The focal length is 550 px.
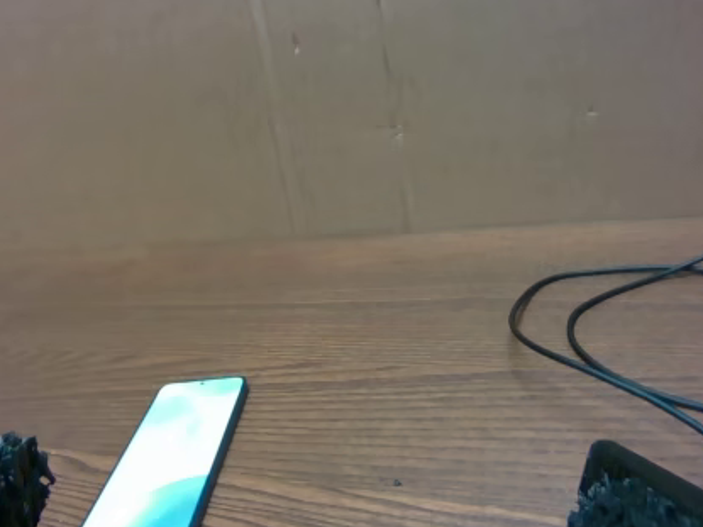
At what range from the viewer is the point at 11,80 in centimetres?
73.8

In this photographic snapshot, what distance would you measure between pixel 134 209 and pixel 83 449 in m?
0.442

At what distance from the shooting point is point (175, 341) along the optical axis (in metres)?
0.519

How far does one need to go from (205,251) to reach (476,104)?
38.2cm

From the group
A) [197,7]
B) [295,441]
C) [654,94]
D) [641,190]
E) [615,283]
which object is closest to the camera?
[295,441]

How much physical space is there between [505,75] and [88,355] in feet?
1.630

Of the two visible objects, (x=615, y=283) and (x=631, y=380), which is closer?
(x=631, y=380)

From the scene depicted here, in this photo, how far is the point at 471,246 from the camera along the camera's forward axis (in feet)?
1.936

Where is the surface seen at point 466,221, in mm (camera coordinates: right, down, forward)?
(129, -48, 630)

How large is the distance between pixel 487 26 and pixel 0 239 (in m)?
0.814

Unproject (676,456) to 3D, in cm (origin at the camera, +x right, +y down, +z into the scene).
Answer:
(17.7, 10.5, 30.9)

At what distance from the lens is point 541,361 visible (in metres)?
0.400

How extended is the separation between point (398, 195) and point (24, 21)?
542 mm

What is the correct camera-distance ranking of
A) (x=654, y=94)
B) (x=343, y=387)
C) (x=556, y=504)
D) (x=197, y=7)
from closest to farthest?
(x=556, y=504) → (x=343, y=387) → (x=654, y=94) → (x=197, y=7)

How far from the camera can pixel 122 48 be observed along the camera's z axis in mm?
666

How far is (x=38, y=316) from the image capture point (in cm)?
63.2

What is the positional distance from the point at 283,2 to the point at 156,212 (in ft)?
1.106

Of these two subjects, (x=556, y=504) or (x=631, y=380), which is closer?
(x=556, y=504)

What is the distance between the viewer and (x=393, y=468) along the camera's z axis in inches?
13.13

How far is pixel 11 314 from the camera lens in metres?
0.647

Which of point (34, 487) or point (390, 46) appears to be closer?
point (34, 487)

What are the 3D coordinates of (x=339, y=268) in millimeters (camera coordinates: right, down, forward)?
(-14, 6, 600)

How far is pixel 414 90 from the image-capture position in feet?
1.925
